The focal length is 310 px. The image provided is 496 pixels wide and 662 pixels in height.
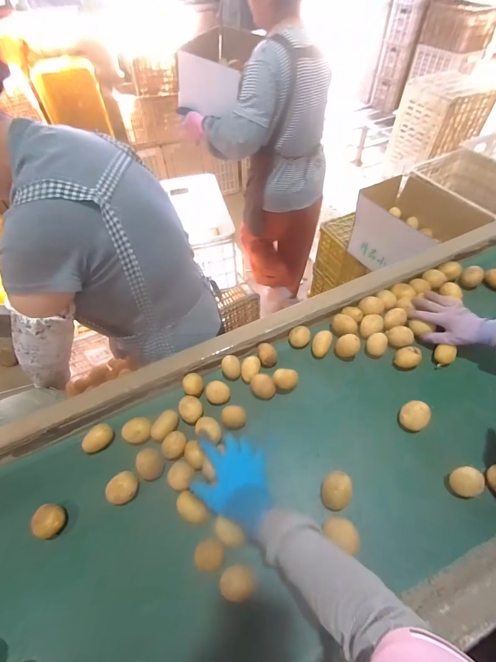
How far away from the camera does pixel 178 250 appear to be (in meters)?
0.667

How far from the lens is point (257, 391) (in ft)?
2.130

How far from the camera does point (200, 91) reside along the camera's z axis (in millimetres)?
1186

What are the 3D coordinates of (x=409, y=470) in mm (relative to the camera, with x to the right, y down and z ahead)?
(295, 253, 573)

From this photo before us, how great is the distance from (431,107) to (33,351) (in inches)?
79.32

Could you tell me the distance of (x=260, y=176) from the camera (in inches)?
50.83

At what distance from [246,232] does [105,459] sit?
4.642 feet

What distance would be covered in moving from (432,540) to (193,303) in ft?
2.073

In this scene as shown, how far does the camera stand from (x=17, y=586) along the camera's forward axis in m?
0.502

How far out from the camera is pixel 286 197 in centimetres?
139.0

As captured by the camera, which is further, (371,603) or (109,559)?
(109,559)

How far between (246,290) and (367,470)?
1015 millimetres

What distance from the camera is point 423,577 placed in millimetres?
483

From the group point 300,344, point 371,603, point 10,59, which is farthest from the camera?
point 10,59

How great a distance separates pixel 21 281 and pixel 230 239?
833 mm

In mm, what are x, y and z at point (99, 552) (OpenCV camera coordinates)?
(-251, 374, 531)

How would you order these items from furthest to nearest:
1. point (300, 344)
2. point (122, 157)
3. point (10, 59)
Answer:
1. point (10, 59)
2. point (300, 344)
3. point (122, 157)

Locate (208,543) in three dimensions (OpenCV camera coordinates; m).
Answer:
(-0.062, 0.333, 0.491)

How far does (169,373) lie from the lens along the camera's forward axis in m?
0.671

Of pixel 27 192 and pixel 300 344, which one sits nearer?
pixel 27 192

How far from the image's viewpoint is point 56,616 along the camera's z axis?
0.482 meters

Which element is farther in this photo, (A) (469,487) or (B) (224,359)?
(B) (224,359)

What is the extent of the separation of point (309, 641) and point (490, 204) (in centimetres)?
175.2
